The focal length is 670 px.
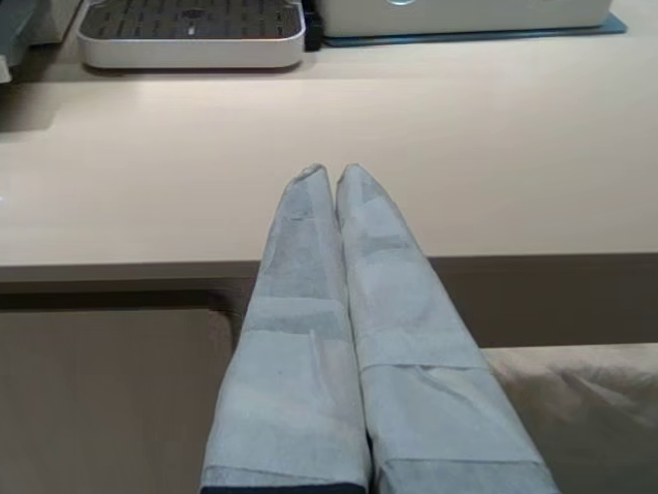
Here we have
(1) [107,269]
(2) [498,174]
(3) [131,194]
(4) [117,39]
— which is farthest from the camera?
(4) [117,39]

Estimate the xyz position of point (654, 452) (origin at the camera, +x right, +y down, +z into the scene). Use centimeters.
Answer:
(35.9, 22.8, 78.5)

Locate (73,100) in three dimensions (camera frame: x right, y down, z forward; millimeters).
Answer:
(-201, -114, 509)

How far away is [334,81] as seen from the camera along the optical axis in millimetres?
553

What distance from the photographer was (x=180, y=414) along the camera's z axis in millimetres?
490

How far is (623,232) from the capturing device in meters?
0.439

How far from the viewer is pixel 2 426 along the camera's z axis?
0.480 meters

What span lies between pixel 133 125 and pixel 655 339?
15.96 inches

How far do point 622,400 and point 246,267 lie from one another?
1.771ft

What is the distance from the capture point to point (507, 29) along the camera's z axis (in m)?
0.631

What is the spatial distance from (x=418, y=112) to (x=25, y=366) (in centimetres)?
34.1

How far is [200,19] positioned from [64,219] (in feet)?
0.793

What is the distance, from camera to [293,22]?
56.8cm

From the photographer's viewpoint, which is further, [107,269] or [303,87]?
[303,87]

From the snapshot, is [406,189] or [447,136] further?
[447,136]

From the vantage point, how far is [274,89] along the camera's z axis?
1.770ft

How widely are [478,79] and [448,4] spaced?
0.082 m

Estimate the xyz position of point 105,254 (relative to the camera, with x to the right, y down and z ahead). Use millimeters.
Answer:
(-133, 5, 389)

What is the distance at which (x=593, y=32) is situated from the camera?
0.649 meters

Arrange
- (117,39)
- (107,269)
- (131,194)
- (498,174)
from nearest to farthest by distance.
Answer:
(107,269)
(131,194)
(498,174)
(117,39)

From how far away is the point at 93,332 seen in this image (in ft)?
1.360

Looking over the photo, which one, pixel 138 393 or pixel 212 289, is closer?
pixel 212 289

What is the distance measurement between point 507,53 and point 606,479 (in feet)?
1.633
